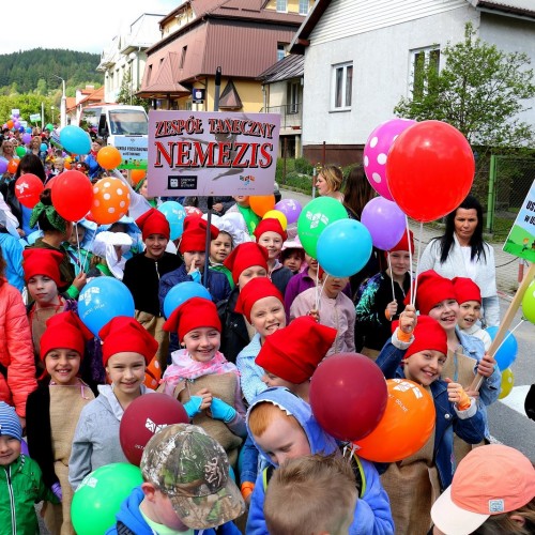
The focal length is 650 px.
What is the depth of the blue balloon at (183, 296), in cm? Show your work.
Edges: (162, 310), (208, 291)
Real size ≈ 32.7 cm
Size in the image = √((208 - 162)² + (310 - 291)²) = 50 px
Distance = focal length · real size / size in the image = 650 · 32.7 / 50 = 425.1 cm
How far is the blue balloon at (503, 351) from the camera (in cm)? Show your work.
Edges: (490, 326), (504, 370)
Real size ≈ 29.8 cm
Size in the image = √((504 - 490)² + (370 - 326)²) = 46 px
Distance = focal length · real size / size in the image = 650 · 29.8 / 46 = 421.1 cm
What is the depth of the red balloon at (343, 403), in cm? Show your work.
Edges: (348, 353), (348, 442)
Real size ≈ 33.3 cm
Size in the image = 442 - 353 = 89 px
Distance = focal length · real size / size in the image = 650 · 33.3 / 89 = 243.2 cm
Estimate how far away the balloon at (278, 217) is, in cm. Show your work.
Edges: (262, 216), (286, 228)
Real size ≈ 27.1 cm
Size in the image = √((286 - 262)² + (228 - 216)²) = 27 px
Distance = focal length · real size / size in the image = 650 · 27.1 / 27 = 652.4 cm
